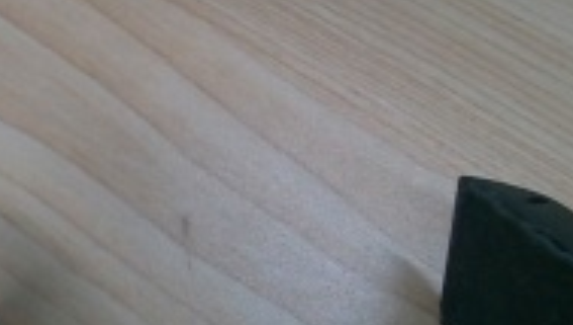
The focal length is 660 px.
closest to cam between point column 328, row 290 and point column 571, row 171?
point column 328, row 290
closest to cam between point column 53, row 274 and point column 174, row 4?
point column 53, row 274
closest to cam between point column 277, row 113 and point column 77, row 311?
point column 77, row 311
